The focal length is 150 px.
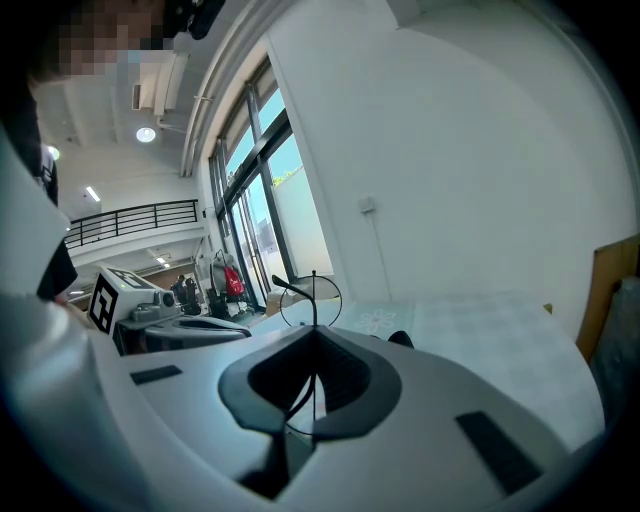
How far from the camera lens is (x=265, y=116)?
1.93 m

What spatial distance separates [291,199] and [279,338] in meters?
1.84

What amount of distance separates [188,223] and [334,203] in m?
4.40

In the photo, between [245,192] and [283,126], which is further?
[245,192]

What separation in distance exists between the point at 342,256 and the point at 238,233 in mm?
2629

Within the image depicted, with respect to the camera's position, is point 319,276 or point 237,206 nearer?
point 319,276

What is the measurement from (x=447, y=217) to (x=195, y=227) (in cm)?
506.8

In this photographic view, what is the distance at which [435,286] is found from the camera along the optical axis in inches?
27.43

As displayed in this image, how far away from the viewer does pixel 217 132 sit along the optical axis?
2.73 meters

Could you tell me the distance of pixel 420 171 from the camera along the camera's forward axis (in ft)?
2.06

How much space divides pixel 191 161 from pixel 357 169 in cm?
519.3

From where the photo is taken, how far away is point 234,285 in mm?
2669

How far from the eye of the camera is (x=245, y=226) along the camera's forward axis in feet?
8.36

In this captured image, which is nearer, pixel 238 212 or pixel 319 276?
pixel 319 276

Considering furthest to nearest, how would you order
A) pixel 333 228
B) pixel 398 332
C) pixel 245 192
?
pixel 245 192 → pixel 333 228 → pixel 398 332

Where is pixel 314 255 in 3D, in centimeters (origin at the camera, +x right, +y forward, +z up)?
(-4.2, 171.3, -2.2)

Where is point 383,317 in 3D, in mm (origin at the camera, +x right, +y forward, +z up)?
(251, 530, -246)

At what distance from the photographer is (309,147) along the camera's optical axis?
1.04 metres

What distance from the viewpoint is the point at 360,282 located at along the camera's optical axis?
101.2 cm

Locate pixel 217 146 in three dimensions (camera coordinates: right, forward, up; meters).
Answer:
(-2.610, 3.004, 2.783)

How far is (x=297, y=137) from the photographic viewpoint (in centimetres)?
108.1

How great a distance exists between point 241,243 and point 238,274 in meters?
0.64

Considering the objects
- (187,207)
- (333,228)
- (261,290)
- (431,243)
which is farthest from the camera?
(187,207)
